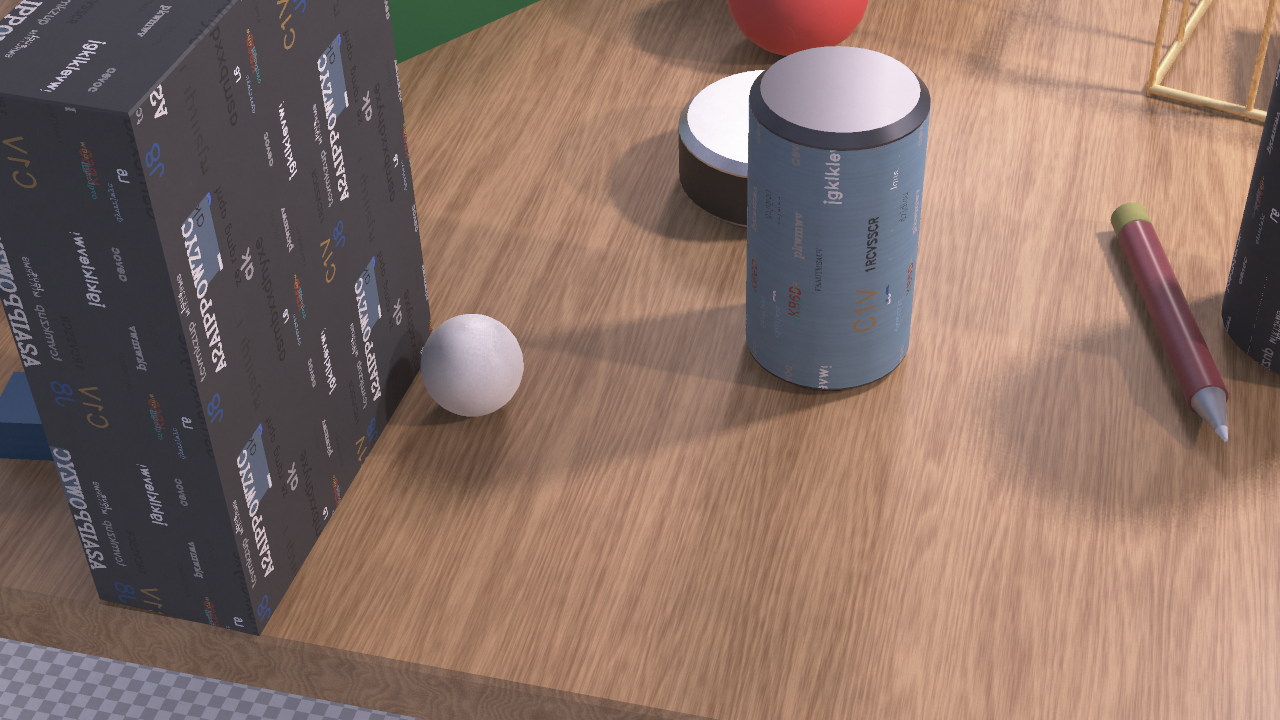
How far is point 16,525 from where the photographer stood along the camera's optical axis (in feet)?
2.218

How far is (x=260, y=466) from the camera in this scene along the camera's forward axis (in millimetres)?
608

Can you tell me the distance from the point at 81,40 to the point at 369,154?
5.68 inches

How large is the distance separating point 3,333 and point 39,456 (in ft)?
0.278

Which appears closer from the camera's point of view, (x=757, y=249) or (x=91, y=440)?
(x=91, y=440)

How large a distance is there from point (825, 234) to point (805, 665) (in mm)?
157

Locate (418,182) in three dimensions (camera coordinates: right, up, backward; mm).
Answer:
(-102, 81, -836)

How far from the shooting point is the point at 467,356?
687mm

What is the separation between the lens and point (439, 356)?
2.266 feet

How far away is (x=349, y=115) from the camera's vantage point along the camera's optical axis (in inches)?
24.70

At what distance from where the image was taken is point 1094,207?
80.7cm

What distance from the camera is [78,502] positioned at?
2.008ft

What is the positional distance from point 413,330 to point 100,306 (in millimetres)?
190

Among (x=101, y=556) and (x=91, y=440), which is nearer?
(x=91, y=440)

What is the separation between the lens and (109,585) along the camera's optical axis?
638 mm

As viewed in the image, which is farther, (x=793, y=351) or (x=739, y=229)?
(x=739, y=229)

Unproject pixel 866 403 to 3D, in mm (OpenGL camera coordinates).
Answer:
(89, -17, -714)
